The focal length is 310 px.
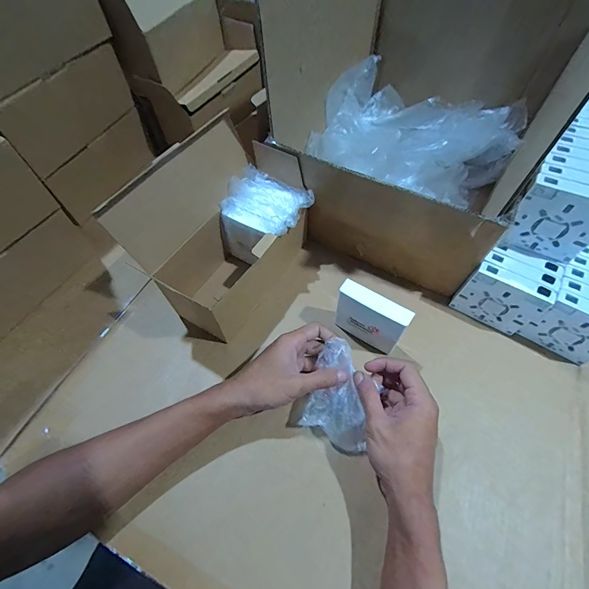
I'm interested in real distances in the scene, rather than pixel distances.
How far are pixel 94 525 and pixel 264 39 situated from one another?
0.506 metres

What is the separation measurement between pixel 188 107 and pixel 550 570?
744mm

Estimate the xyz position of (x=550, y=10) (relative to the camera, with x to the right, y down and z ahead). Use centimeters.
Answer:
(32.3, -35.8, 39.7)

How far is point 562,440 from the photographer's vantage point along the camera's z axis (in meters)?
0.362

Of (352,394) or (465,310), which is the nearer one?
(352,394)

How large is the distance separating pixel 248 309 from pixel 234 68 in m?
0.460

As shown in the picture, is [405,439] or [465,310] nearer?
[405,439]

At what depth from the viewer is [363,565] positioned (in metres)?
0.298

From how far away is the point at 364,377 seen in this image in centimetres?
34.0

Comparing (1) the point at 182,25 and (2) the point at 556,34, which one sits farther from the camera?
(1) the point at 182,25

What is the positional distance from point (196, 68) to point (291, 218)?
0.392 metres

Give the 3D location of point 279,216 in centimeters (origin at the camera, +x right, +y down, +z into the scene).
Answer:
(-1.9, -10.1, 40.5)

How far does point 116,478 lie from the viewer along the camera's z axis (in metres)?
0.297

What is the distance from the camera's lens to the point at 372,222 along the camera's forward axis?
0.426m

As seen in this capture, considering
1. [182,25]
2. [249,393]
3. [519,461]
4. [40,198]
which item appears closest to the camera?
[249,393]

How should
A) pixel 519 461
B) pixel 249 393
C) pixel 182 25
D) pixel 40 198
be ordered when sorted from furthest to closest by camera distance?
pixel 182 25 > pixel 40 198 > pixel 519 461 > pixel 249 393

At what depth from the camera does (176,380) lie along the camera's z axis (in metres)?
0.405

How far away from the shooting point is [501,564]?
0.308 metres

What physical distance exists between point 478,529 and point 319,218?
411 mm

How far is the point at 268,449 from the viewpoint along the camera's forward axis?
35.9cm

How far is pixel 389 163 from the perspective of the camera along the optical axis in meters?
0.489

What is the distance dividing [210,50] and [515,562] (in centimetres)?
86.2

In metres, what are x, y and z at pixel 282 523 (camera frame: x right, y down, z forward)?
(-0.013, 0.235, 0.323)
